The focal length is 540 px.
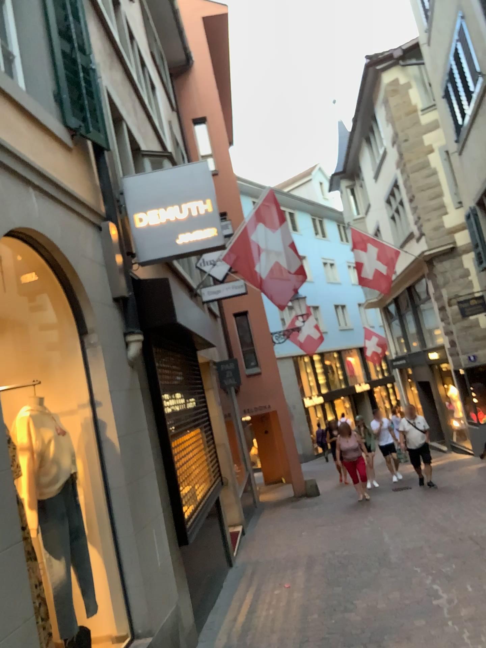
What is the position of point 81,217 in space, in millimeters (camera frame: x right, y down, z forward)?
(-1156, -714, 3898)

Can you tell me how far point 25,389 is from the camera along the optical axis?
3.84 meters

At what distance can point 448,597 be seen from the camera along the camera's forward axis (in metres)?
4.31

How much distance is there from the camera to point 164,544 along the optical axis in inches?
153

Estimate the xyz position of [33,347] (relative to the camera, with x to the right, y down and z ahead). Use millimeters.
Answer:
(-1502, 214, 3898)

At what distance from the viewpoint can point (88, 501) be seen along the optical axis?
3.49 meters

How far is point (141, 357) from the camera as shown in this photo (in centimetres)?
436

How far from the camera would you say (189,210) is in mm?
4863

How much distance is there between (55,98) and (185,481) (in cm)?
332

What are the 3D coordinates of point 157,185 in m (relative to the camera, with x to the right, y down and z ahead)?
(-0.77, -1.20, 4.93)

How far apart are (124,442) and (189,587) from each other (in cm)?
186

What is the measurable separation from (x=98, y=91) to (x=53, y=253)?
1.96 meters

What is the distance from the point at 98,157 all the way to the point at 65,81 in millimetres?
604

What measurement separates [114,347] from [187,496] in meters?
1.68

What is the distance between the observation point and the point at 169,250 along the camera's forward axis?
4.87m

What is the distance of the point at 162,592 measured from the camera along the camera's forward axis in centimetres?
380

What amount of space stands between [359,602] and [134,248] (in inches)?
142

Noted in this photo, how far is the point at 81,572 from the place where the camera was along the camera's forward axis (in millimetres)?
3312
